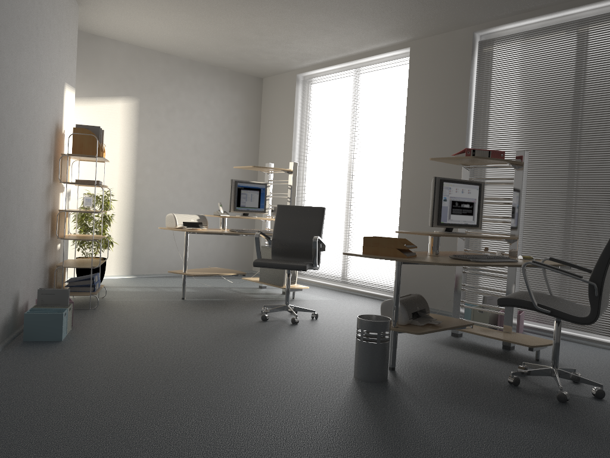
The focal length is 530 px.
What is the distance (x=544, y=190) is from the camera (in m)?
4.90

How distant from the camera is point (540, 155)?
4939 millimetres

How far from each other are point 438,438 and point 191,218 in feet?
12.8

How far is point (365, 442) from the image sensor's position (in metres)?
2.32

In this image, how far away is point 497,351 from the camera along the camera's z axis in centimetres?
409

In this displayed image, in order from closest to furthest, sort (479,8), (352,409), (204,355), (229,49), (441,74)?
(352,409) → (204,355) → (479,8) → (441,74) → (229,49)

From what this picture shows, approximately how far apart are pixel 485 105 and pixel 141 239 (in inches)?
178

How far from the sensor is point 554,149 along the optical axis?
4832mm

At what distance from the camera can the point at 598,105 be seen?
456cm

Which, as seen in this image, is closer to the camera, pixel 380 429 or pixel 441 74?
pixel 380 429

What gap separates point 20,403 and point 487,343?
3.38 meters

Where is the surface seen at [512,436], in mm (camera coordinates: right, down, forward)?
(971, 971, 2479)

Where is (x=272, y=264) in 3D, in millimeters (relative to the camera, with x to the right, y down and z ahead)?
(-282, 308, 4590)

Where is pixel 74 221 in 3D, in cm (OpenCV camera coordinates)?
(-280, -9, 641)

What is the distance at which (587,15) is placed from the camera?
4.72m

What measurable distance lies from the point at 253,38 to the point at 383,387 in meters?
4.59

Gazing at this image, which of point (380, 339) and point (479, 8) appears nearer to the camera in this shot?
point (380, 339)

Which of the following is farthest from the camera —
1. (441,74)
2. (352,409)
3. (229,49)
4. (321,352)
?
(229,49)

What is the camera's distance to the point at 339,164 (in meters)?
7.09

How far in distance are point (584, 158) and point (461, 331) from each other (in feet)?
6.33

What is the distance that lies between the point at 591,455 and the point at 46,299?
3.55 metres

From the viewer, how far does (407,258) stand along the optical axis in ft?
11.1
